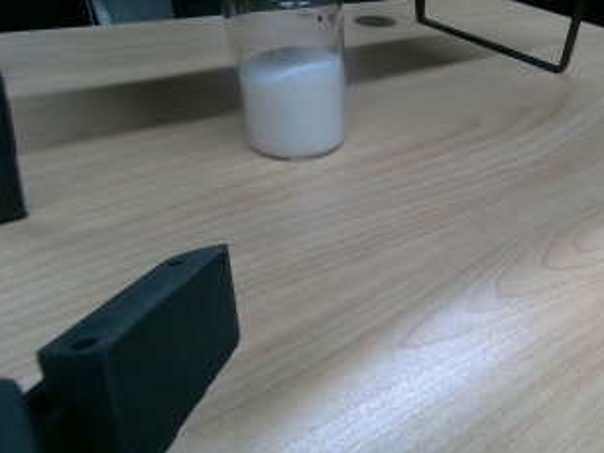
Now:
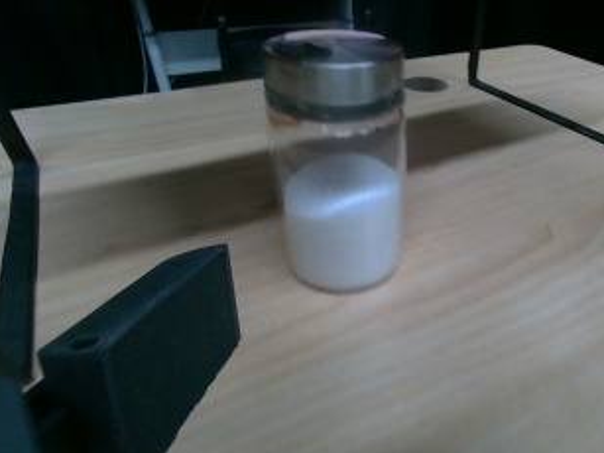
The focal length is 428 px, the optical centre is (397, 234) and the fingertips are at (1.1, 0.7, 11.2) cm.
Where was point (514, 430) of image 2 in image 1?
[431, 236]
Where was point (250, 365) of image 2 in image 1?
[217, 205]
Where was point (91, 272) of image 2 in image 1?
[67, 149]
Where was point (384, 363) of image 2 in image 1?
[329, 202]
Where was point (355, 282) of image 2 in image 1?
[304, 150]
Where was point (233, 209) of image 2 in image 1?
[197, 108]
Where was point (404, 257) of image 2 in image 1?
[348, 138]
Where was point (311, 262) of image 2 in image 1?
[268, 132]
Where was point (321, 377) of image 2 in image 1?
[275, 210]
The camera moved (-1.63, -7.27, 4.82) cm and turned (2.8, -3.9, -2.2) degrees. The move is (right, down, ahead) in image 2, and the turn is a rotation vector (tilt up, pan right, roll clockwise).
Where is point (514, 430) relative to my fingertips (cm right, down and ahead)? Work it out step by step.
In image 1: (431, 236)
Lens distortion: small
With the camera's turn undone = (431, 236) rotated by (-2.8, 3.9, 2.2) degrees = (460, 259)
Parallax in y = 259 - 430 = -171 px
Pixels from centre = 259 - 234 = 25 px
Depth = (focal length * move down - pixels from centre * move ahead) / parallax = (428 * (-7.27) - 25 * 4.82) / (-171) = (-3111.56 - 120.5) / (-171) = -3232.06 / (-171) = 18.9 cm
Right of the camera = (x - centre x) * depth / focal length = (514 - 397) * 18.9 / 428 = 5.2 cm
Down from the camera = (y - centre y) * depth / focal length = (430 - 234) * 18.9 / 428 = 8.7 cm
Offset = (right, down, depth) - fingertips = (5.2, 8.7, 18.9) - (1.1, 0.7, 11.2) = (4.1, 8.0, 7.7) cm
If I closed now, would that point be between the fingertips? no
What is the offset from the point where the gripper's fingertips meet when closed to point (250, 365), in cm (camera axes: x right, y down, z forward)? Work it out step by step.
In image 1: (217, 205)
Lens distortion: small
With the camera's turn undone = (217, 205) rotated by (-2.8, 3.9, 2.2) degrees = (252, 220)
Parallax in y = 220 - 365 = -145 px
Pixels from centre = 220 - 234 = -14 px
Depth = (focal length * move down - pixels from centre * move ahead) / parallax = (428 * (-7.27) - (-14) * 4.82) / (-145) = (-3111.56 - (-67.48)) / (-145) = -3044.08 / (-145) = 21.0 cm
Right of the camera = (x - centre x) * depth / focal length = (250 - 397) * 21.0 / 428 = -7.2 cm
Down from the camera = (y - centre y) * depth / focal length = (365 - 234) * 21.0 / 428 = 6.4 cm
Offset = (right, down, depth) - fingertips = (-7.2, 6.4, 21.0) - (1.1, 0.7, 11.2) = (-8.3, 5.7, 9.8) cm
If I closed now, would that point be between the fingertips? no
